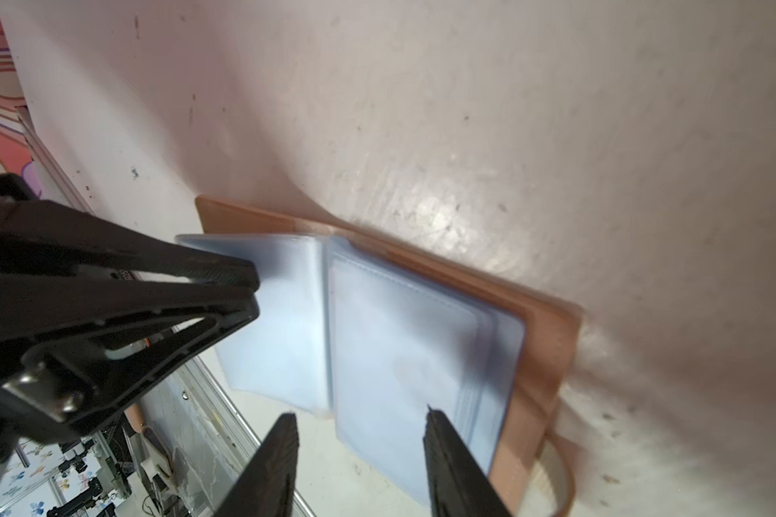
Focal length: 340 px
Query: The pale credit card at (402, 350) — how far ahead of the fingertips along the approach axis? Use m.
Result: about 0.033 m
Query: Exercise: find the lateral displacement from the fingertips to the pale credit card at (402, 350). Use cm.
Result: right: 1.3 cm
